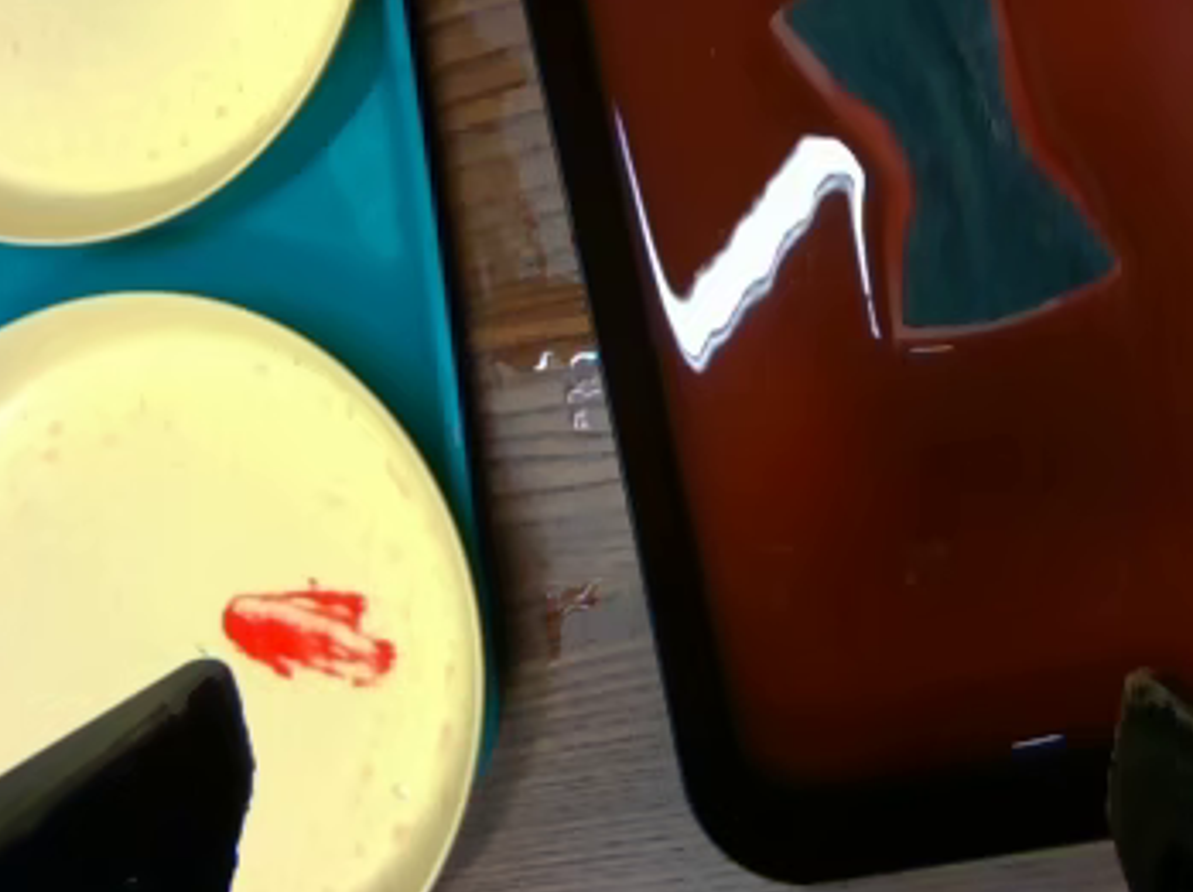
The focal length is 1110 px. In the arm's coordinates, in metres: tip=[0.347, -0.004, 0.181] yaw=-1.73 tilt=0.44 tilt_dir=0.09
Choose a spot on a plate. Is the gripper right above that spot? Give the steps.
Plate: pixel (148, 500)
Where the gripper would land: (763, 458)
Offset right in the picture ~ -0.162 m
Offset up in the picture ~ -0.015 m
Picture right, in the arm's axes = (cos(yaw), sin(yaw)) = (cos(-1.73), sin(-1.73)) = (-0.159, -0.987)
Picture up, in the arm's axes = (-sin(yaw), cos(yaw)) = (0.987, -0.159)
Move = offset right * picture right + offset up * picture up = -0.162 * (-0.159, -0.987) + (-0.015) * (0.987, -0.159) = (0.011, 0.162) m
Goal = tip + move = (0.347, -0.004) + (0.011, 0.162) = (0.358, 0.158) m
Distance to move = sqrt(0.011**2 + 0.162**2) = 0.162 m
Lined up (within 0.02 m)? 0.162 >= 0.02, so no
